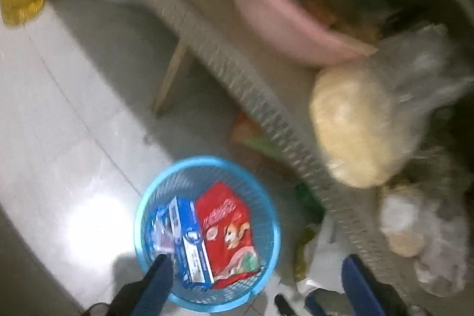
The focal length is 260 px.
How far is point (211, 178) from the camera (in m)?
0.486
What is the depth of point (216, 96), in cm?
70.2
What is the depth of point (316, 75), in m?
0.367
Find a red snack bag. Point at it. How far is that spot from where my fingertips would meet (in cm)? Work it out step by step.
Where the fingertips would meet: at (253, 261), depth ≈ 13.1 cm
Red snack bag: at (222, 213), depth ≈ 50.9 cm
Ahead = object depth - fingertip depth = 50.9 - 13.1 = 37.8 cm
Right of the fingertips ≈ -6.2 cm
Down from the fingertips ≈ 0.4 cm
Straight-line distance = sqrt(ahead^2 + right^2 + down^2) = sqrt(37.8^2 + (-6.2)^2 + 0.4^2) = 38.3 cm
